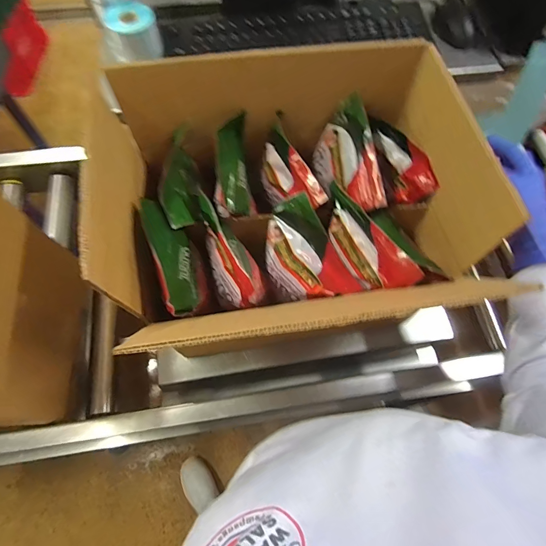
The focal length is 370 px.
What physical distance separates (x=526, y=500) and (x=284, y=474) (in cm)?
16.9

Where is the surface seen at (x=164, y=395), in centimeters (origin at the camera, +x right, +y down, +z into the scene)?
(-20.5, 23.1, 71.2)

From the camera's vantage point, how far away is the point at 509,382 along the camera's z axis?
439mm

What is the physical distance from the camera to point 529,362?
0.420 metres

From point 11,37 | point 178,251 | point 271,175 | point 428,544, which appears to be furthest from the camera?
point 11,37

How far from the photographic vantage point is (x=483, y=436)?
0.260 metres

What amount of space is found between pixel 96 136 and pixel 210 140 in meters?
0.171

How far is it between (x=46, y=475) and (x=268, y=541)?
1.379 meters

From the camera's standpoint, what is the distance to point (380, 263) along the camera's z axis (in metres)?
0.451

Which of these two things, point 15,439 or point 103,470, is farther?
point 103,470

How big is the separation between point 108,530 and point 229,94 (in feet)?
4.661

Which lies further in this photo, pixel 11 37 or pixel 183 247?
pixel 11 37

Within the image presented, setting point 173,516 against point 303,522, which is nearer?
point 303,522

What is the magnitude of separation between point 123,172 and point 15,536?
4.525 feet

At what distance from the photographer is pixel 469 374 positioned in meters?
0.621

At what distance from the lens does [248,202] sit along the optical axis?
0.529 m

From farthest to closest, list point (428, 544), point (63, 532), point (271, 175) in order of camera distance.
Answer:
point (63, 532)
point (271, 175)
point (428, 544)

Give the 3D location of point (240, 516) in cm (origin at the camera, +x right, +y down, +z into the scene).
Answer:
(-2.3, 17.4, 26.9)

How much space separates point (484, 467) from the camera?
0.229 meters

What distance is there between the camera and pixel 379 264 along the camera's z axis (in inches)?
17.87

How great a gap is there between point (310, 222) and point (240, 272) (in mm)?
132

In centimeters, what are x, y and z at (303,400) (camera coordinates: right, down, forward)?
(5.0, 20.5, 60.4)

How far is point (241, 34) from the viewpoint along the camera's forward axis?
0.611 metres
